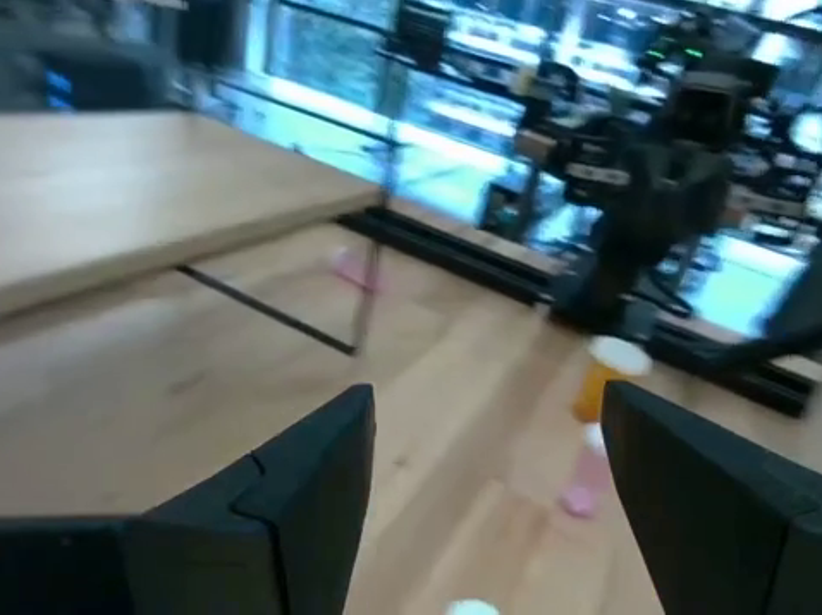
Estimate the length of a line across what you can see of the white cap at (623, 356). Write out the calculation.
Physical size ≈ 4.8 cm
Opposite edges: (593, 342), (649, 369)
Size in the image = √((649 - 593)² + (369 - 342)²) = 62 px
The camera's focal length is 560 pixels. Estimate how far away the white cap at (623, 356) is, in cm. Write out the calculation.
Distance = focal length · physical size / size in the image = 560 · 4.8 / 62 = 43.4 cm
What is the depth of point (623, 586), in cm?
32.7
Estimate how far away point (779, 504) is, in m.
0.060
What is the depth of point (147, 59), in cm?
312.6
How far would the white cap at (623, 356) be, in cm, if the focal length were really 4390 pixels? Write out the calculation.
Distance = focal length · physical size / size in the image = 4390 · 4.8 / 62 = 339.9 cm
